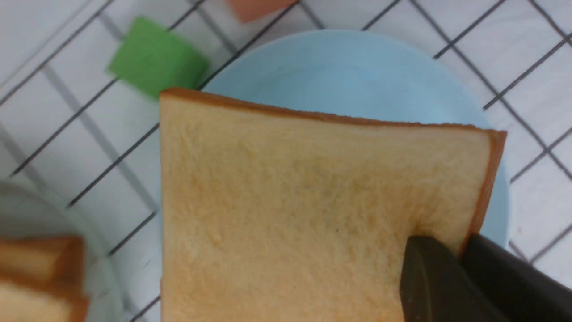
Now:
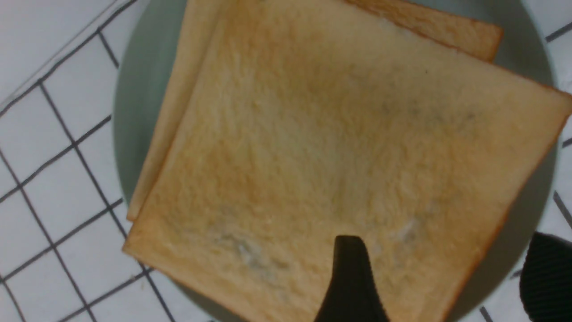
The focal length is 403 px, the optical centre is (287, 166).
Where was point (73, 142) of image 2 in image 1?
out of view
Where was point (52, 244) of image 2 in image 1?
out of view
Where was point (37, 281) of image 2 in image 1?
out of view
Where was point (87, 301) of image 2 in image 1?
out of view
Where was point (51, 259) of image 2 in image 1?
out of view
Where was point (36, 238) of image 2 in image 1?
out of view
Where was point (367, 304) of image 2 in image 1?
on the gripper
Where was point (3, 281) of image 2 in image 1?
out of view
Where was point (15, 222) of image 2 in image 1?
out of view
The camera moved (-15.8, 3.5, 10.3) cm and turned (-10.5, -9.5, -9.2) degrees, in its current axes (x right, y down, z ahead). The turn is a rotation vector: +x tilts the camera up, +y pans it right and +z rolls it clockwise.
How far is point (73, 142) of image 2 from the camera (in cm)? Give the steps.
Match in image 1: out of view, so can't triangulate
Estimated depth ≈ 22.1 cm
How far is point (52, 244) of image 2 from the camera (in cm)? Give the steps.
Match in image 1: out of view, so can't triangulate
Estimated depth ≈ 23.2 cm
